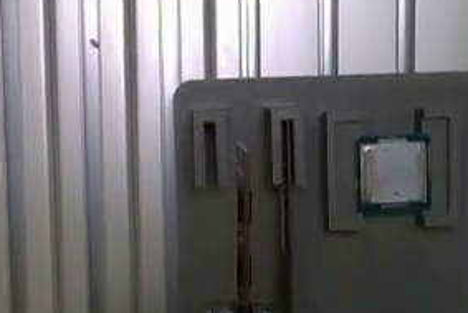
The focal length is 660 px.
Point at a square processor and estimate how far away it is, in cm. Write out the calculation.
Pixel: (394, 161)
Opposite edges: (391, 137), (394, 210)
Apparent size = sqrt((394 - 391)^2 + (210 - 137)^2) = 73 px
Actual size ≈ 3.5 cm
Distance from the camera = focal length * actual size / apparent size = 660 * 3.5 / 73 = 31.6 cm
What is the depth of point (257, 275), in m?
0.323
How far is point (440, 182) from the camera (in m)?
0.313
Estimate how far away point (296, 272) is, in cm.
32.2
